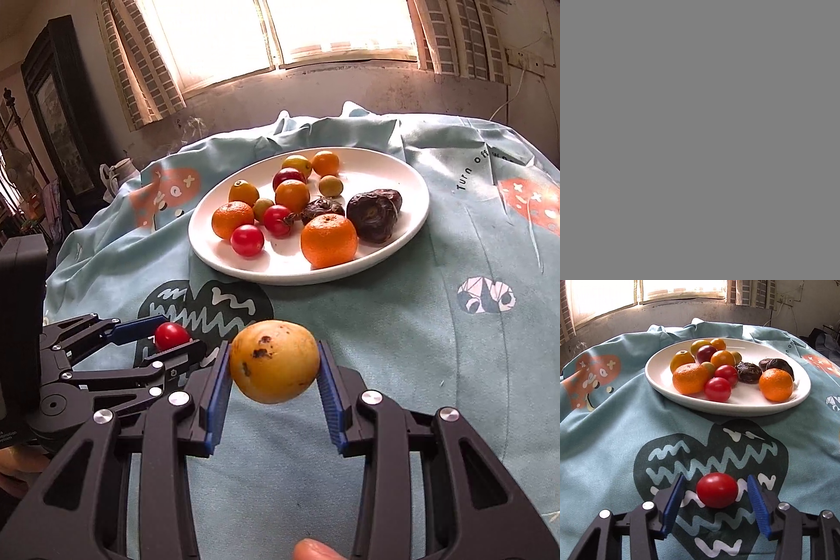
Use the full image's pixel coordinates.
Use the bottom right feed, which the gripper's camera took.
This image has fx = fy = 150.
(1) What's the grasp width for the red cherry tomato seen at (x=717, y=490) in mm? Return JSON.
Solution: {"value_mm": 31}
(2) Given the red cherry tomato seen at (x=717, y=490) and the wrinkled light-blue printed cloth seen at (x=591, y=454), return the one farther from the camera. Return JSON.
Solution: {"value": "wrinkled light-blue printed cloth"}
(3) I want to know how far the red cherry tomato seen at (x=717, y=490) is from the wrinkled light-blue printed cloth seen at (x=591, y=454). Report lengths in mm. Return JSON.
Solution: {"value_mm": 147}
